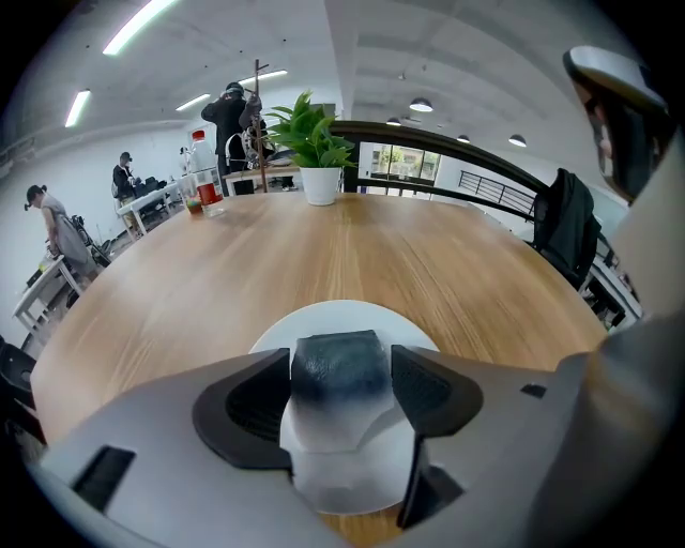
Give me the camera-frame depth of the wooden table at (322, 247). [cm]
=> ~24.3 centimetres.
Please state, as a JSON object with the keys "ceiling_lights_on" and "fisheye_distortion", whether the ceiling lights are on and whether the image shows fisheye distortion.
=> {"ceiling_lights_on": true, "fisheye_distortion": true}
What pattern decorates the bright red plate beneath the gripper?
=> The plate is white, not red.
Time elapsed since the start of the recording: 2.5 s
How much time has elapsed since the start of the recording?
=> 2.5 s
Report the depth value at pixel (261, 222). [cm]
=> ~32.0 centimetres.
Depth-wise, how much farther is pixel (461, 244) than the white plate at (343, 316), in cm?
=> ~13.7 centimetres.
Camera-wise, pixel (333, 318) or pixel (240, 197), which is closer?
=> Pixel (333, 318).
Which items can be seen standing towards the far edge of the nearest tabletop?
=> A green plant in a pot and a clear bottle with a red cap and label are among the items standing there.
